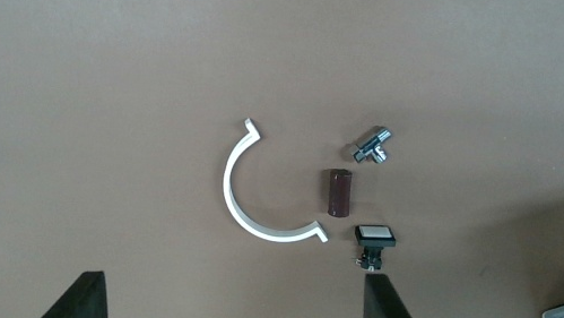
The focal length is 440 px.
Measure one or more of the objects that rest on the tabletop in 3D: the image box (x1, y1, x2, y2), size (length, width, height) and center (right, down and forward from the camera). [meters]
white curved plastic hook: [223, 119, 328, 242], [0.193, 0.092, 0.022], [-0.028, 0.049, 0.608] m
dark brown cylinder: [328, 169, 353, 217], [0.063, 0.027, 0.026], [0.077, 0.044, 0.609] m

